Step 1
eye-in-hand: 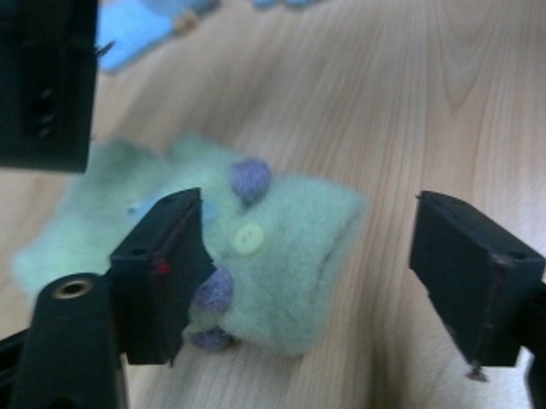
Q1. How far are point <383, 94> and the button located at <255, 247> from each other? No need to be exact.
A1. Approx. 11 centimetres.

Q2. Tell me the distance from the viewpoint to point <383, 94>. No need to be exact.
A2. Approx. 19 centimetres.

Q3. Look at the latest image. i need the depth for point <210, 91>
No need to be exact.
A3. Approx. 23 centimetres.

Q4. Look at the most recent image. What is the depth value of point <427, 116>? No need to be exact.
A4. Approx. 17 centimetres.

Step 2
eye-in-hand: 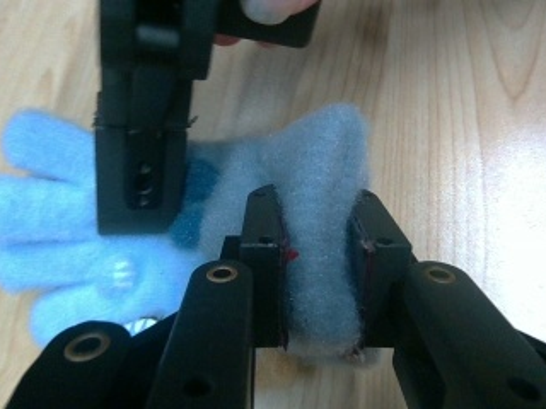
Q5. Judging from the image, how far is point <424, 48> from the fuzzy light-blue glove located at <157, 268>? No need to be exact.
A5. Approx. 13 centimetres.

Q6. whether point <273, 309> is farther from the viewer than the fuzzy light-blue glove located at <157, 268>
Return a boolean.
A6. False

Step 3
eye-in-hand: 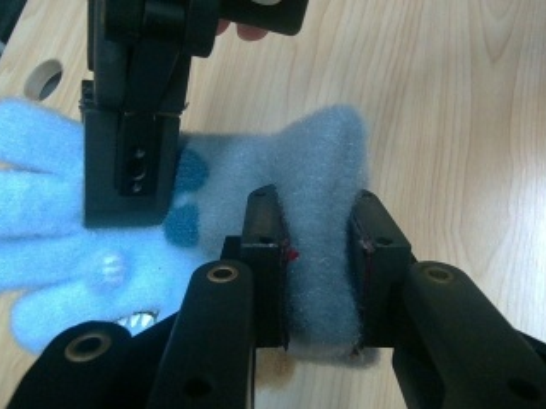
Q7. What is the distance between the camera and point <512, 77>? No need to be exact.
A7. Approx. 21 centimetres.

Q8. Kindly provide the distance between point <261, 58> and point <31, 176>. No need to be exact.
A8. Approx. 21 centimetres.

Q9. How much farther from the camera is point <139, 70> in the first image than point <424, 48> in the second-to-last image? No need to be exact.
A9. 12 centimetres.

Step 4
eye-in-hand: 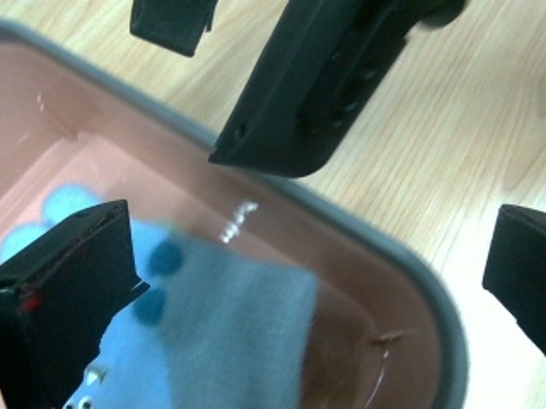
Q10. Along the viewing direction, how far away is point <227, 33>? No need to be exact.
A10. Approx. 28 centimetres.

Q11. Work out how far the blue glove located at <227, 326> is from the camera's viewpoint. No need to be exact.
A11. Approx. 14 centimetres.

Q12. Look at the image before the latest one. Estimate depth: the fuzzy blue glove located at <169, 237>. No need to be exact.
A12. Approx. 12 centimetres.

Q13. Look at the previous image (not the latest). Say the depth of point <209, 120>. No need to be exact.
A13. Approx. 28 centimetres.

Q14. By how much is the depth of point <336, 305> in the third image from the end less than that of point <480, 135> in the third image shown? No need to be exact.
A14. 13 centimetres.

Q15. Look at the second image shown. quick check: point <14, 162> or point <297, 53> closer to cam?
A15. Point <14, 162>.

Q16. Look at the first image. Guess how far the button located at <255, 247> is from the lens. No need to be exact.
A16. Approx. 13 centimetres.

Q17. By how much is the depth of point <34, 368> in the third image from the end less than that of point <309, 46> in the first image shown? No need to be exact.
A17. 17 centimetres.

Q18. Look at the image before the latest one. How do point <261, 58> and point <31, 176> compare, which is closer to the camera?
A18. Point <31, 176>.

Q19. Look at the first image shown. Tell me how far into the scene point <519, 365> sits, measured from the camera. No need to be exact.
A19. Approx. 11 centimetres.

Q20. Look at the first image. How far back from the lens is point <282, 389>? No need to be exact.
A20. Approx. 13 centimetres.

